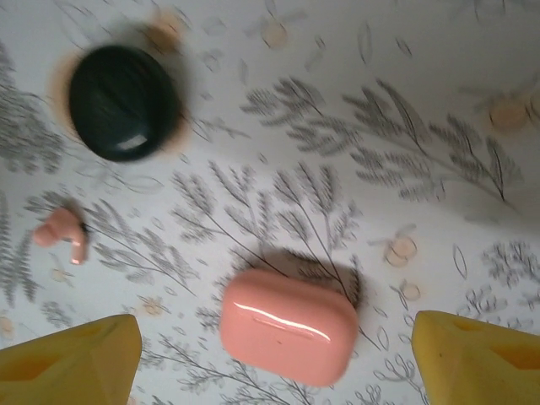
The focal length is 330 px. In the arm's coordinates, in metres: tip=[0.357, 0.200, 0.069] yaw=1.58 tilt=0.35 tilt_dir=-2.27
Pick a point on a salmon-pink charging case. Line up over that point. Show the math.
Salmon-pink charging case: at (288, 326)
Going straight down, the gripper lands at: (308, 256)
Offset right in the image ~ -0.004 m
Offset up in the image ~ -0.023 m
Image right, in the arm's axes = (cos(yaw), sin(yaw)) = (cos(1.58), sin(1.58)) = (-0.009, 1.000)
Image up, in the arm's axes = (-sin(yaw), cos(yaw)) = (-1.000, -0.009)
Move = offset right * image right + offset up * image up = -0.004 * (-0.009, 1.000) + (-0.023) * (-1.000, -0.009) = (0.023, -0.004) m
New position = tip + move = (0.357, 0.200) + (0.023, -0.004) = (0.380, 0.196) m
Length of the move = sqrt(0.023**2 + (-0.004)**2) = 0.023 m
Already lined up (within 0.02 m)? 0.023 >= 0.02, so no
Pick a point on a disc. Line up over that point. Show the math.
Disc: at (122, 102)
Going straight down, the gripper lands at: (308, 256)
Offset right in the image ~ -0.071 m
Offset up in the image ~ 0.067 m
Image right, in the arm's axes = (cos(yaw), sin(yaw)) = (cos(1.58), sin(1.58)) = (-0.009, 1.000)
Image up, in the arm's axes = (-sin(yaw), cos(yaw)) = (-1.000, -0.009)
Move = offset right * image right + offset up * image up = -0.071 * (-0.009, 1.000) + 0.067 * (-1.000, -0.009) = (-0.066, -0.072) m
New position = tip + move = (0.357, 0.200) + (-0.066, -0.072) = (0.291, 0.128) m
Length of the move = sqrt((-0.066)**2 + (-0.072)**2) = 0.098 m
Already lined up (within 0.02 m)? 0.098 >= 0.02, so no
